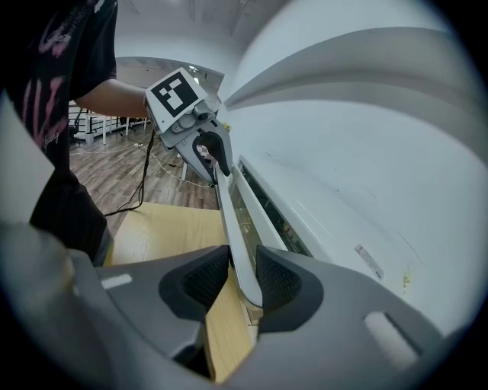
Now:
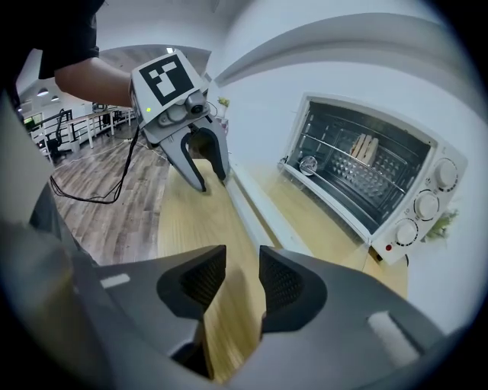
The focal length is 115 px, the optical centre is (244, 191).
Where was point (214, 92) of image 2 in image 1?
[223, 114]
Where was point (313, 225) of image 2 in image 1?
hidden
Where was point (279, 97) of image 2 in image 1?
[262, 135]
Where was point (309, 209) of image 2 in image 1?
hidden
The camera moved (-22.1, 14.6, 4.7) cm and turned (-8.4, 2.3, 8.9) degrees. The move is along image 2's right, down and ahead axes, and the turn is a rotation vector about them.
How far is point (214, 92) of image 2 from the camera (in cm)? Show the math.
In image 1: (223, 114)
Lens distortion: too large to triangulate
Depth by eye ≈ 198.6 cm
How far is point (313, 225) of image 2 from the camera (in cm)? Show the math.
In image 1: hidden, so can't triangulate
Depth by eye ≈ 20.1 cm
